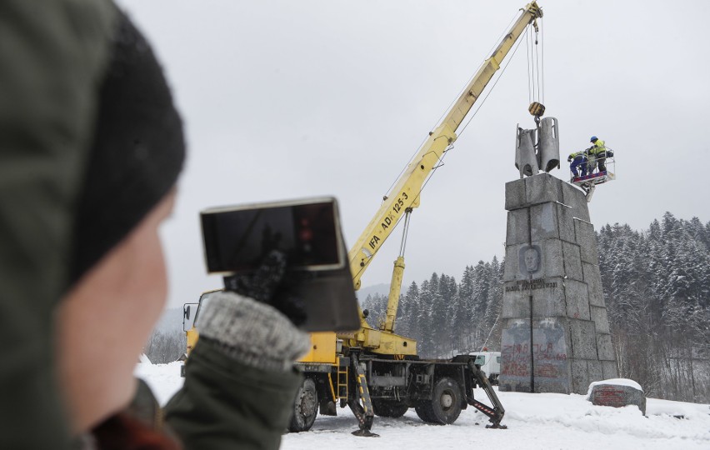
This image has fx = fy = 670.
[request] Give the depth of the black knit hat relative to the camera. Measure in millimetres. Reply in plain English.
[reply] It's 558 mm away.
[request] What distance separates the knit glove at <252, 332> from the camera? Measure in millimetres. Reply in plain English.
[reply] Depth: 674 mm.
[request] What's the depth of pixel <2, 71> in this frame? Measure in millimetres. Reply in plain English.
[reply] 518 mm or so.
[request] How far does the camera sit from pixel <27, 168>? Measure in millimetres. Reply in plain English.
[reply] 520 mm, roughly.
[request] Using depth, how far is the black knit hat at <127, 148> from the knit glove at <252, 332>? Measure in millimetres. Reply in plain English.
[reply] Looks like 225 mm.
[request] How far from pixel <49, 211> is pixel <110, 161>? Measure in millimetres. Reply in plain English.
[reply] I'd say 63 mm.
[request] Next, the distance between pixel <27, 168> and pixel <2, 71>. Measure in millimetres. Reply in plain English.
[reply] Roughly 78 mm in a straight line.
